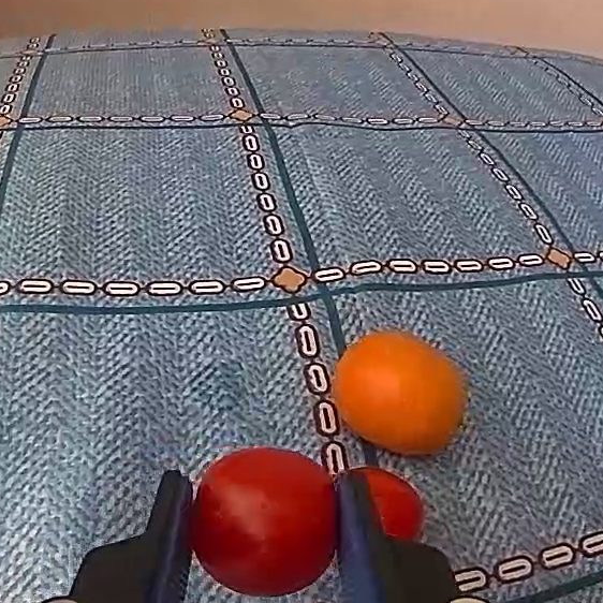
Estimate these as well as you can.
### Any idea how wide the orange is? Roughly is fine.
around 4 centimetres

### Could you check which is nearer to the camera, the red tomato or the blue checked cloth?
the red tomato

### Give the 3D distance separating the orange at (401, 393) and the red tomato at (264, 516). Roughly is fine.
around 9 centimetres

